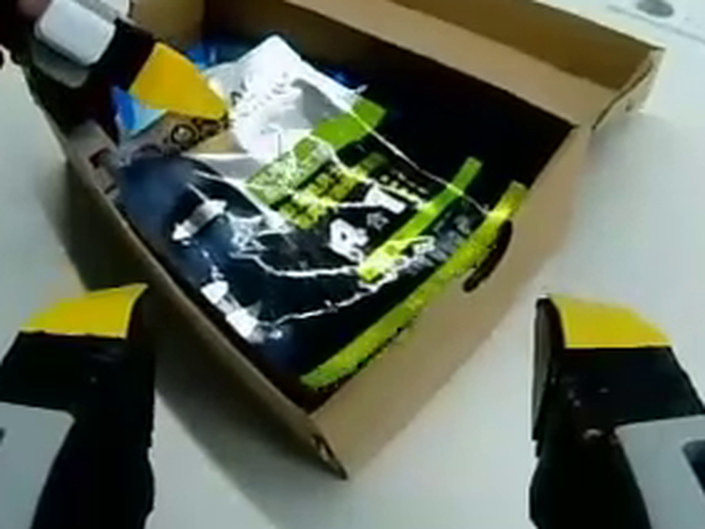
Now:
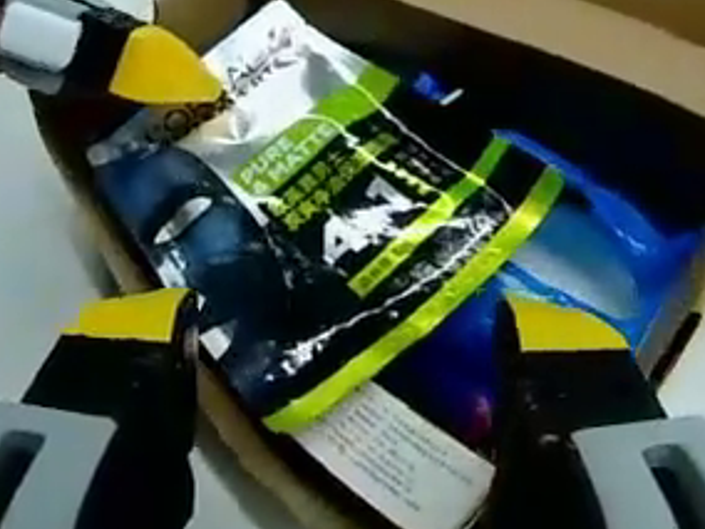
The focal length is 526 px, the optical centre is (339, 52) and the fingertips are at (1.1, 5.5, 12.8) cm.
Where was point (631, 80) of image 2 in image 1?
[500, 85]
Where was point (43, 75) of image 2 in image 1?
[70, 67]
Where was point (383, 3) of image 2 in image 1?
[315, 19]
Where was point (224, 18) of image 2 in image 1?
[186, 23]
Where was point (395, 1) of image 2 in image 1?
[325, 17]
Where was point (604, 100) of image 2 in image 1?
[484, 101]
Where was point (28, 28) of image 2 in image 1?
[68, 22]
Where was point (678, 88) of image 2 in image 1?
[539, 95]
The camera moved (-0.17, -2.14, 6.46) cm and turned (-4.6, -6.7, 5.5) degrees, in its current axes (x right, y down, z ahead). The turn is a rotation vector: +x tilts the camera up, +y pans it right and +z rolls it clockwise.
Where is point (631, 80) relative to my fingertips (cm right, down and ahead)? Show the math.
In image 1: (500, 85)
Lens distortion: too large to triangulate
Estimated depth ≈ 15.3 cm
Right of the camera ≈ 9.5 cm
Down from the camera ≈ 0.9 cm
Offset = (right, down, depth) - fingertips = (9.5, 0.9, 15.3) - (1.1, 5.5, 12.8) = (8.4, -4.6, 2.5) cm
Would the fingertips close on that exact spot? no
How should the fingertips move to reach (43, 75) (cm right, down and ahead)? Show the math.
In image 1: (70, 67)
Lens distortion: too large to triangulate
Estimated depth ≈ 18.7 cm
Right of the camera ≈ -11.9 cm
Down from the camera ≈ 0.9 cm
Offset = (right, down, depth) - fingertips = (-11.9, 0.9, 18.7) - (1.1, 5.5, 12.8) = (-13.0, -4.6, 5.9) cm
Would the fingertips close on that exact spot? no
